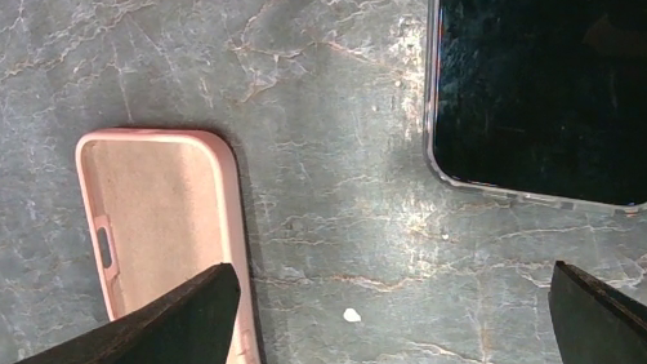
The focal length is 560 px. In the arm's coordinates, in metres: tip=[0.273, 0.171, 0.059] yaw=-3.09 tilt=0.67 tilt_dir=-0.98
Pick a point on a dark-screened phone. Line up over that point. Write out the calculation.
Dark-screened phone: pixel (578, 43)
Going straight down, the gripper lands at: (446, 219)
Error right in the image ~ 0.039 m
Error up in the image ~ 0.059 m
Image right, in the arm's axes = (cos(yaw), sin(yaw)) = (cos(-3.09), sin(-3.09)) = (-0.999, -0.052)
Image up, in the arm's axes = (-sin(yaw), cos(yaw)) = (0.052, -0.999)
Move = error right * image right + error up * image up = 0.039 * (-0.999, -0.052) + 0.059 * (0.052, -0.999) = (-0.036, -0.061) m
Target = tip + move = (0.273, 0.171) + (-0.036, -0.061) = (0.237, 0.110) m
Distance to move = sqrt((-0.036)**2 + (-0.061)**2) = 0.071 m
Lined up to begin with (within 0.02 m)? 0.071 >= 0.02, so no
